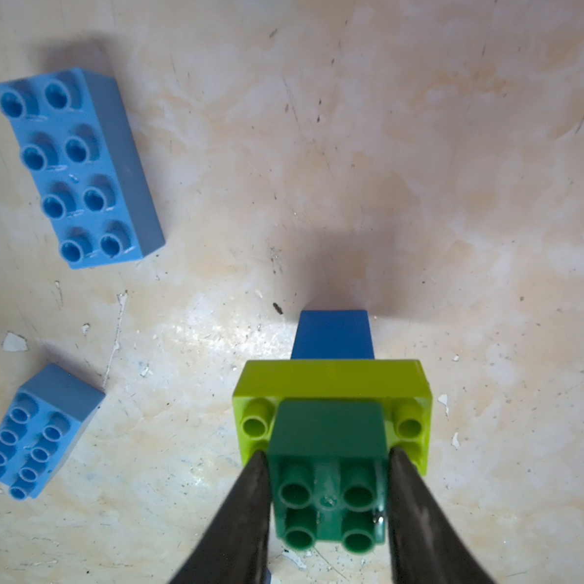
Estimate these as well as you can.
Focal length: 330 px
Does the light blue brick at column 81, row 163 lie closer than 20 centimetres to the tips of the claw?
yes
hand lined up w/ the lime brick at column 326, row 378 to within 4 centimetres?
yes
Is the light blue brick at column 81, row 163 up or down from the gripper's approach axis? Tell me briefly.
It's up in the gripper's frame.
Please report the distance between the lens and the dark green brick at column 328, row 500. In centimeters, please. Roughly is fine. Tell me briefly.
Approximately 8 centimetres.
